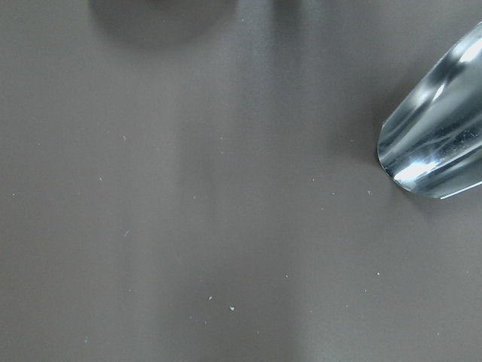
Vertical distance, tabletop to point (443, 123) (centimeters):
2
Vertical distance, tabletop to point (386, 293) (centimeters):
0
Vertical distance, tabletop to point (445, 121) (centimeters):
2
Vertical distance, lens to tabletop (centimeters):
29
